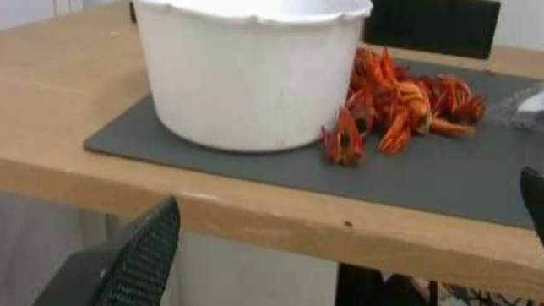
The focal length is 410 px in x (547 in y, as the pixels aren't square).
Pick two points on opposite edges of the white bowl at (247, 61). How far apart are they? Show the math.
True size ≈ 17.5 cm
Edge pixels: (145, 57), (351, 67)
Size in the image = √((351 - 145)² + (67 - 57)²) = 206 px
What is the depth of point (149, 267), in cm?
9.9
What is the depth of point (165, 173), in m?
0.314
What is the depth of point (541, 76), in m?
0.678
